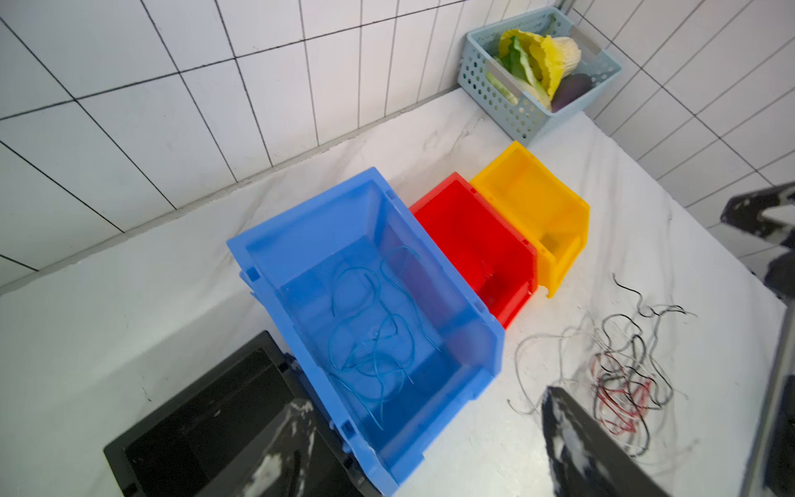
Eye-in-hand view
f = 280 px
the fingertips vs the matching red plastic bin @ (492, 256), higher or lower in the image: lower
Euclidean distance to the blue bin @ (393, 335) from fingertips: 24.4 cm
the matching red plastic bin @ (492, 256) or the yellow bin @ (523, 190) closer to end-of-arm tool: the matching red plastic bin
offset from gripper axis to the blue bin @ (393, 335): left by 2.1 cm / down by 14.9 cm
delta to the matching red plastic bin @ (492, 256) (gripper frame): right by 11.0 cm / down by 8.9 cm / forward by 27.0 cm
